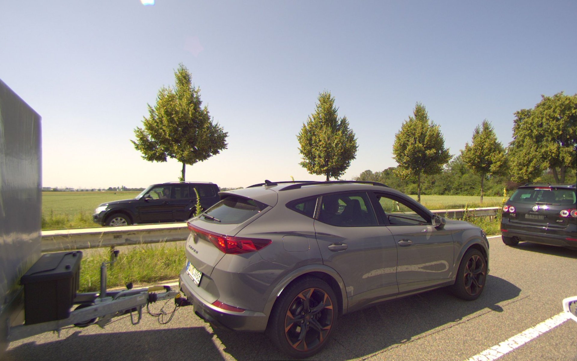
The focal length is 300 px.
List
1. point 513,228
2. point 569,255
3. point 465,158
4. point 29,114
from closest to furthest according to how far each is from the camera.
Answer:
point 29,114 < point 569,255 < point 513,228 < point 465,158

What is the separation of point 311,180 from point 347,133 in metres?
23.3

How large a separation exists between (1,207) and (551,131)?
62782 mm

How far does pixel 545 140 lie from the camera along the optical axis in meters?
47.6

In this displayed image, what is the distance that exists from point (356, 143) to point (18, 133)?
24475 millimetres

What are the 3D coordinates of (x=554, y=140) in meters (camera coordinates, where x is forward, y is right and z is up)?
(50.01, 44.61, 6.75)

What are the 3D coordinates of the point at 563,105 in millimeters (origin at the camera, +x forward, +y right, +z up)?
(47384, 43762, 11915)

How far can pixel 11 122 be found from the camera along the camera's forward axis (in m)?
2.17

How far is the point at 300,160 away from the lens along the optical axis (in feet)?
84.0

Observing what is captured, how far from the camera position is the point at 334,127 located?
25.9 meters

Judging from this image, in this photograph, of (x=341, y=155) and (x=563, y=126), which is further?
(x=563, y=126)

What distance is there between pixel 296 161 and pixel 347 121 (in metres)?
5.54

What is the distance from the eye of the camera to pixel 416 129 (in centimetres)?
3072

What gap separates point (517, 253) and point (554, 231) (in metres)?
0.88

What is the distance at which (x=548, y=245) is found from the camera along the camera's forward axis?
737cm

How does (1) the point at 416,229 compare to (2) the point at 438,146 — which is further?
(2) the point at 438,146

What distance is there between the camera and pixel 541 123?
48.3m

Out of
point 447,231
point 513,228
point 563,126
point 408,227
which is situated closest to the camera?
point 408,227

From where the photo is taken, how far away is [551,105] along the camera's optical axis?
154 feet

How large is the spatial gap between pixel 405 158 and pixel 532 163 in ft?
88.9

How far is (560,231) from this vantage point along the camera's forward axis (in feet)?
20.9

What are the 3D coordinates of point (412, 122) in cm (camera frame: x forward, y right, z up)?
(3155, 1302, 618)

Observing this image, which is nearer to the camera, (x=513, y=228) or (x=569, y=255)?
(x=569, y=255)
